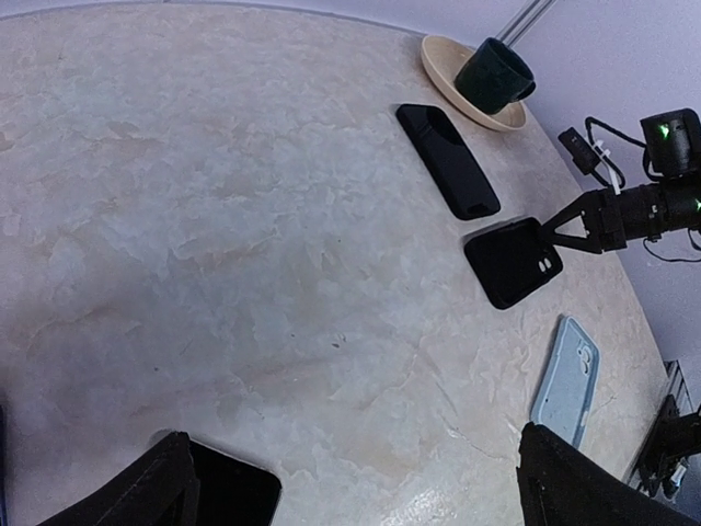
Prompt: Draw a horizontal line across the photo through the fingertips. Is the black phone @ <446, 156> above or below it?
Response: above

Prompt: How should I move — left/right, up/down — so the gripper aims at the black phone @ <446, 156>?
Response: 10.3 centimetres to the right, 1.6 centimetres up

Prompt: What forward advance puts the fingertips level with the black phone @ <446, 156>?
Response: 34.8 centimetres

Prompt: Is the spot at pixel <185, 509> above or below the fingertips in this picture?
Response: below

